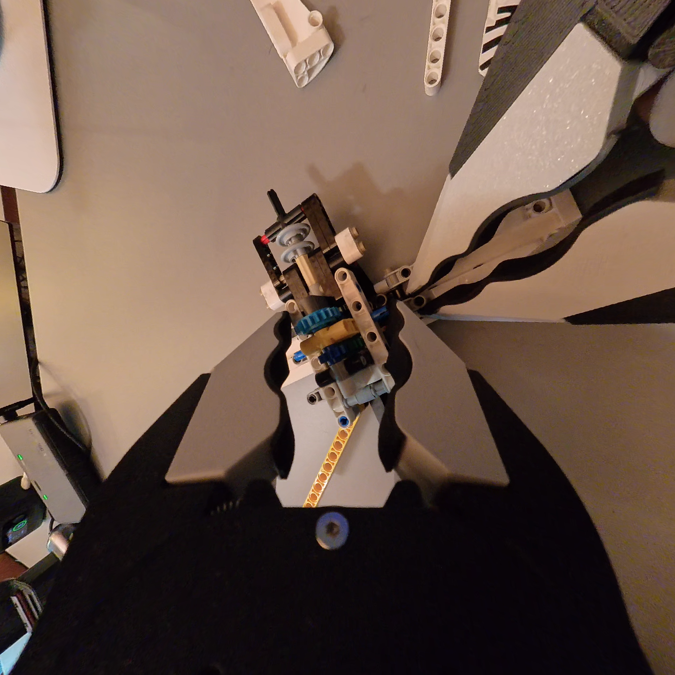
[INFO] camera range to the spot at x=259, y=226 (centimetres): 18.3
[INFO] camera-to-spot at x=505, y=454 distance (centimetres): 6.8
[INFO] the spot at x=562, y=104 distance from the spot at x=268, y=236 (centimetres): 12.0
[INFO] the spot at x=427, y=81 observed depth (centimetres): 13.3
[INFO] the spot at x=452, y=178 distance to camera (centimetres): 9.4
